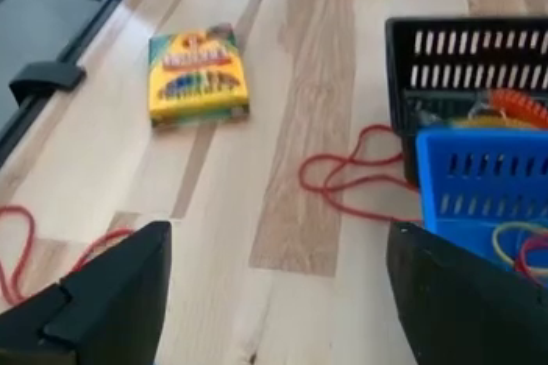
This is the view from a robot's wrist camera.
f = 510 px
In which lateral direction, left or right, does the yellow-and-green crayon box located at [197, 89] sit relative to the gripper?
left
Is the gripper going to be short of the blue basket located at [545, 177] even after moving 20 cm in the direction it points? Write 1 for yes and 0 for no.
0
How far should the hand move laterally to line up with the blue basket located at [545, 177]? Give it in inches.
6 right
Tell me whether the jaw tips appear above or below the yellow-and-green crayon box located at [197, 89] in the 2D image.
below
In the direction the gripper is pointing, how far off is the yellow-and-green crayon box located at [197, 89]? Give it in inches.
10
